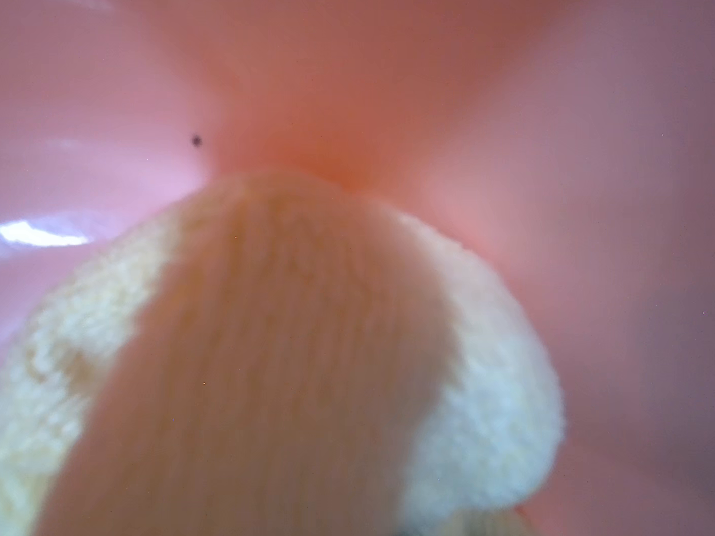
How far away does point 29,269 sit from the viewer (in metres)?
0.08

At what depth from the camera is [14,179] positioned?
2.95 inches

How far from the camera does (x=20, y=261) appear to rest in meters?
0.08

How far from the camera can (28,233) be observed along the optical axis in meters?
0.08
